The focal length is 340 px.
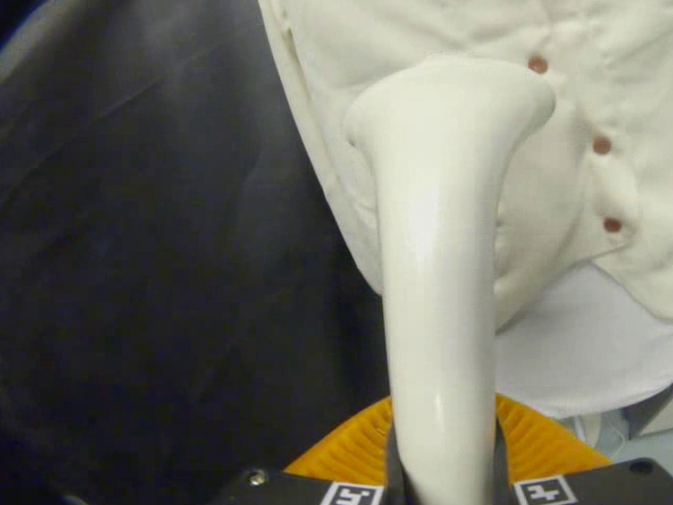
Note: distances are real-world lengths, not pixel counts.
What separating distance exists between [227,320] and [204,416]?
18.1 centimetres

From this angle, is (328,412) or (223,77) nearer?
(223,77)

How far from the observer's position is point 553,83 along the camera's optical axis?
0.177m

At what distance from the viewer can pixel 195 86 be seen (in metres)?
0.397

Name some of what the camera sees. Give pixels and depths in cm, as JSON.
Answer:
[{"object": "hanging shirt", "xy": [524, 24], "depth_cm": 16.3}, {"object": "garment steamer", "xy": [442, 286], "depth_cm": 8.7}]

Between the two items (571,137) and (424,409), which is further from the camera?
(571,137)

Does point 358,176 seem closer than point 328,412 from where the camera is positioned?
Yes

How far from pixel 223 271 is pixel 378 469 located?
1.363 ft

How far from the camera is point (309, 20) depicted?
232 millimetres

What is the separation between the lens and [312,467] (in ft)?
0.286

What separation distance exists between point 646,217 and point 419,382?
25.2cm

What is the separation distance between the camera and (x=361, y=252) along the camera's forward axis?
0.385 m

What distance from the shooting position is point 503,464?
0.236ft

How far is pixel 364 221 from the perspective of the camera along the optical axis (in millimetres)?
333

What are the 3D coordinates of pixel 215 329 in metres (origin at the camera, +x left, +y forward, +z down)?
(0.180, 0.463, 0.119)

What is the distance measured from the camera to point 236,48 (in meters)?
0.408

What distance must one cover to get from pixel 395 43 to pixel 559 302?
30.6 centimetres

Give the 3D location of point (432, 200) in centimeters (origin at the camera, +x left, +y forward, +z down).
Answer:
(-2.6, 9.1, -1.7)
